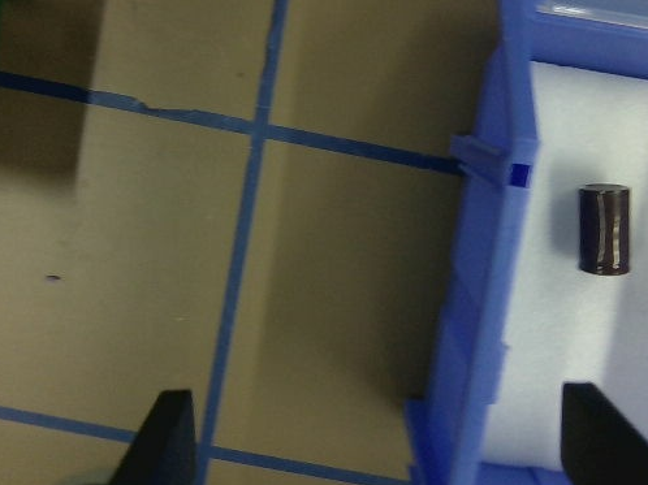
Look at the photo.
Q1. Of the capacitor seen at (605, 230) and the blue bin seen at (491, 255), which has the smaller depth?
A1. It's the blue bin.

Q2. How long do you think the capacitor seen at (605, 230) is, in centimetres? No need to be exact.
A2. Looks like 6 centimetres.

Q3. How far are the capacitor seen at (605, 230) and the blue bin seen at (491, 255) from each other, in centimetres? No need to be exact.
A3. Looks like 13 centimetres.

